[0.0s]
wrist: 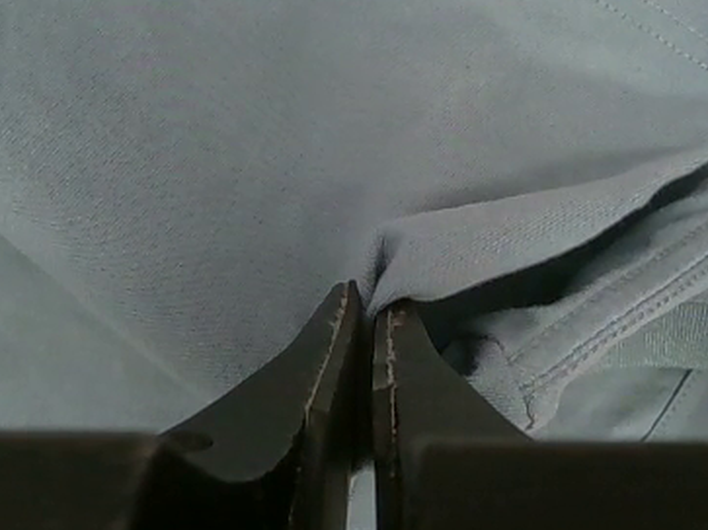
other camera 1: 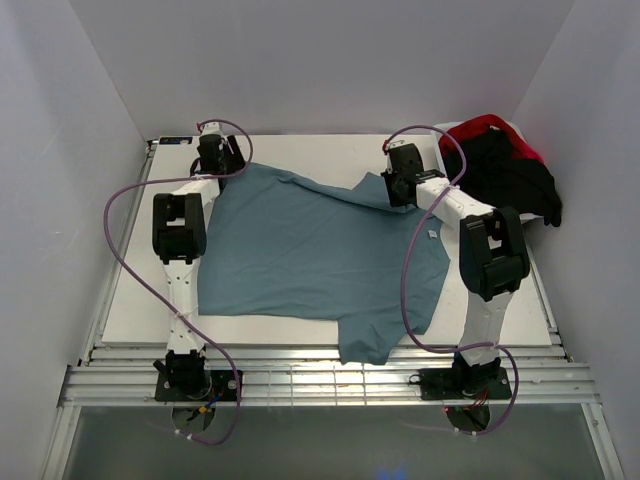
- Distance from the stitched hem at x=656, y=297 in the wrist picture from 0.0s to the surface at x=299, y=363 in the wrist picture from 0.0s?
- Straight line: 9.4 cm.
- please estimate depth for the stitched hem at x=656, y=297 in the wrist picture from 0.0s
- The stitched hem at x=656, y=297 in the wrist picture from 0.0s sits about 16.4 cm away.
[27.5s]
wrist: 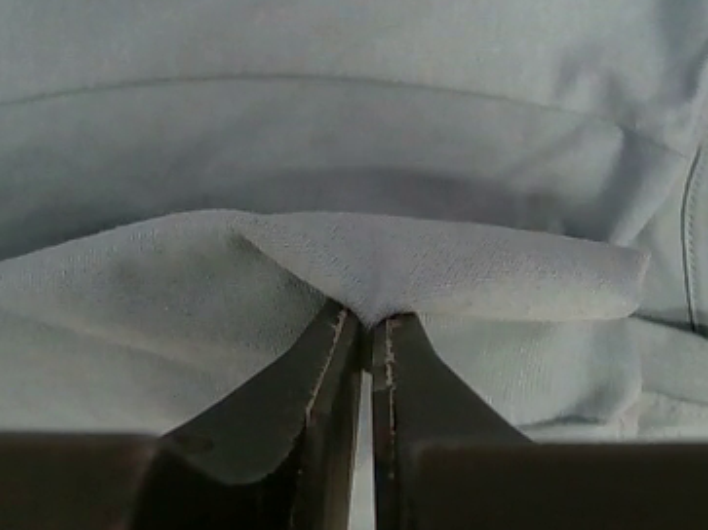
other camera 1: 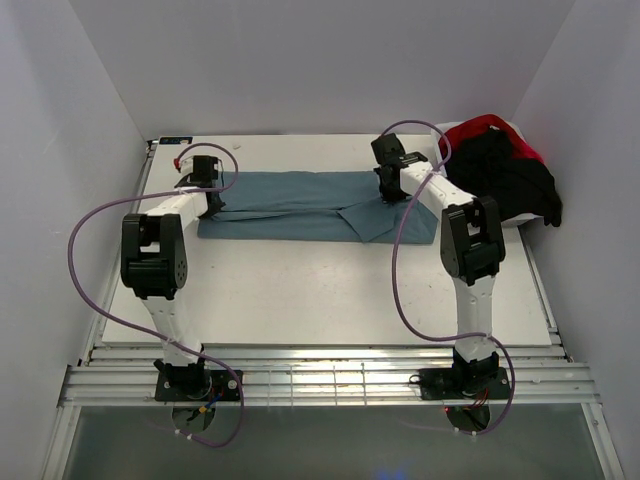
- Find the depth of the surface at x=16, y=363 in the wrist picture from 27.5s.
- Roughly 18.8 cm from the viewpoint.
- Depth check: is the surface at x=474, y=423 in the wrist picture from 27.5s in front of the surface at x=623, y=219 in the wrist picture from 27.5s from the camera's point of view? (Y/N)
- Y
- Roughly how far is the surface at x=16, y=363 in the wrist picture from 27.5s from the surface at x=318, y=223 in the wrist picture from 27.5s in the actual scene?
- roughly 8.5 cm
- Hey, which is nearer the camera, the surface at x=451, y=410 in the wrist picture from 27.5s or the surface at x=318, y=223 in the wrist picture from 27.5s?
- That would be the surface at x=451, y=410 in the wrist picture from 27.5s.
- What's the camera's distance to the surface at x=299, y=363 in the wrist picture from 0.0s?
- 10.5 cm or so.
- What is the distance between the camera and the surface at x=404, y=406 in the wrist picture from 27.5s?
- It's 8.9 cm away.
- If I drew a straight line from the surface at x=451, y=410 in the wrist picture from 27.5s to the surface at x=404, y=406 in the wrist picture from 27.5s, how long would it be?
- Around 0.5 cm, point to point.
